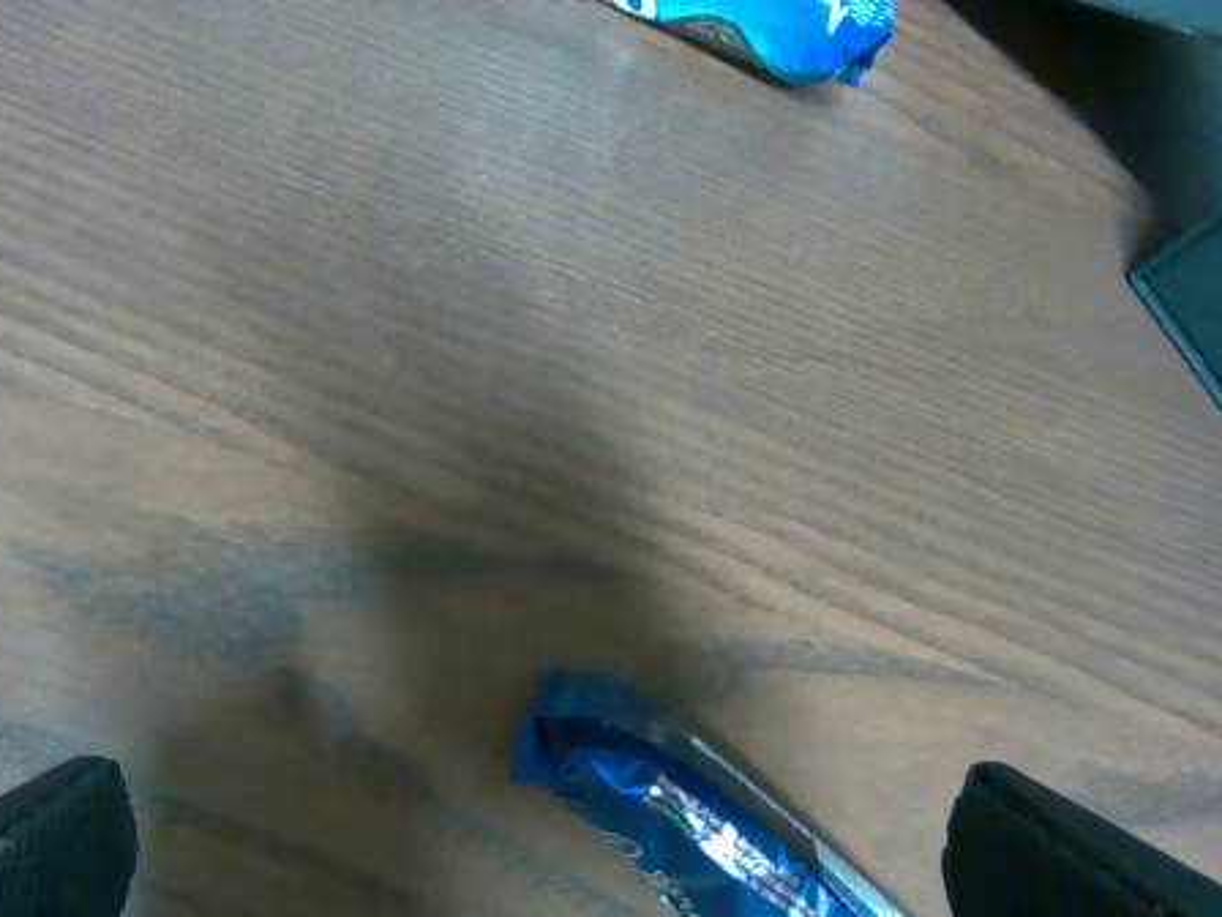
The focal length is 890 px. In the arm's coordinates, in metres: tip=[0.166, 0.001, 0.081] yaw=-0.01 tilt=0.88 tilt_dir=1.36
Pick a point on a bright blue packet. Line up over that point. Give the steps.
Bright blue packet: at (814, 42)
Where the gripper would land: (413, 833)
Error right in the image ≈ 0.107 m
Error up in the image ≈ 0.228 m
Image right, in the arm's axes = (cos(yaw), sin(yaw)) = (cos(-0.01), sin(-0.01)) = (1.000, -0.010)
Image up, in the arm's axes = (-sin(yaw), cos(yaw)) = (0.010, 1.000)
Move = error right × image right + error up × image up = 0.107 × (1.000, -0.010) + 0.228 × (0.010, 1.000) = (0.109, 0.227) m
Goal = tip + move = (0.166, 0.001) + (0.109, 0.227) = (0.275, 0.228) m
Distance to move = √(0.109² + 0.227²) = 0.252 m
Lined up to begin with (within 0.02 m)? 0.252 ≥ 0.02, so no
